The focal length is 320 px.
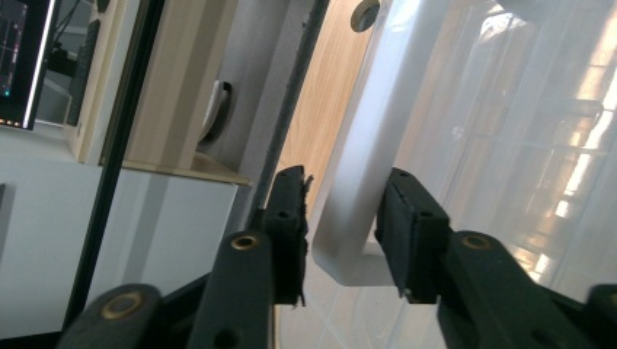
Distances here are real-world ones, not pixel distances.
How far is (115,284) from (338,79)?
4.427ft

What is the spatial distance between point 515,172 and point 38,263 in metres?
1.516

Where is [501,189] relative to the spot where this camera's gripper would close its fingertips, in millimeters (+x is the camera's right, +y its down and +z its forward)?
(166, 7, 174)

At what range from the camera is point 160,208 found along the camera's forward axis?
1.349m

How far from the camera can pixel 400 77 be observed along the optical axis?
0.091m

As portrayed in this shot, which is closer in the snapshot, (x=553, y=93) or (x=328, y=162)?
(x=553, y=93)

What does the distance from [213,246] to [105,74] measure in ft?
2.898

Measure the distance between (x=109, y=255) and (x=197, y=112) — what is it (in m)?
0.683

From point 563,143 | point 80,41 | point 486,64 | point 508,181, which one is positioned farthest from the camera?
point 80,41

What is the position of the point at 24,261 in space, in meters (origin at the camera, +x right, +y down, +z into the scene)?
(-1.031, 0.314, 1.134)

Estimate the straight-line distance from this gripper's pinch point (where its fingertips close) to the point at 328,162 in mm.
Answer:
336

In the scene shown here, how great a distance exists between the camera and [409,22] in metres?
0.090

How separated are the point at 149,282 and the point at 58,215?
0.466 m

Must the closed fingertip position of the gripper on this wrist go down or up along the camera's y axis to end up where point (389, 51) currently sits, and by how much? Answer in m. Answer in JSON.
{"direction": "up", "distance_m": 0.044}

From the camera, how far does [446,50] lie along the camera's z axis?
1.134 feet

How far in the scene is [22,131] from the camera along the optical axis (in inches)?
52.26

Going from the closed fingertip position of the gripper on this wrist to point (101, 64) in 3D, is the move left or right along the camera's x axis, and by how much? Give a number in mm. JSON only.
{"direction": "left", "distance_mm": 758}

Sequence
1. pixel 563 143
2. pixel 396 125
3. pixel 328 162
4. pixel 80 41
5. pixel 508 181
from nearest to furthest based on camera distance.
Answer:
pixel 396 125 < pixel 563 143 < pixel 508 181 < pixel 328 162 < pixel 80 41

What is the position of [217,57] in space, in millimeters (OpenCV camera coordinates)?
(-398, -507, 1366)

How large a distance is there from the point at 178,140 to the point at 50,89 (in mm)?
922

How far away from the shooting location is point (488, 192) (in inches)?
11.61

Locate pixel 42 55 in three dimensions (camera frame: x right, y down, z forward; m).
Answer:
(-1.109, -0.492, 1.304)

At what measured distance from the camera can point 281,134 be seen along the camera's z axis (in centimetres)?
150.1

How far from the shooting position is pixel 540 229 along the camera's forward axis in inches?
10.32

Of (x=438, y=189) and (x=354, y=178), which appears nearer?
(x=354, y=178)

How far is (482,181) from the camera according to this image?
0.300m

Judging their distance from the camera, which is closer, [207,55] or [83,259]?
[83,259]
